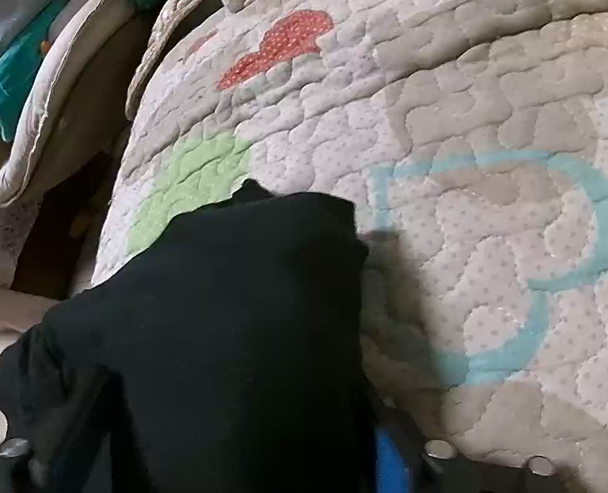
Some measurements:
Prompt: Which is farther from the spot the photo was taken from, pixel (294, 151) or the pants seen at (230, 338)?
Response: Pixel (294, 151).

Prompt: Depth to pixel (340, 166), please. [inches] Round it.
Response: 7 inches.

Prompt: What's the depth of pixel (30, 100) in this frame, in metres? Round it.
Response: 0.41 metres.

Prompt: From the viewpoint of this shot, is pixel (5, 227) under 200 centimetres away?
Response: Yes.

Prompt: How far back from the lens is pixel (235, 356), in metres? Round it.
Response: 0.09 metres.

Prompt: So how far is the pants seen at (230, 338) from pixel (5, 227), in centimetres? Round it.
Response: 116 centimetres.

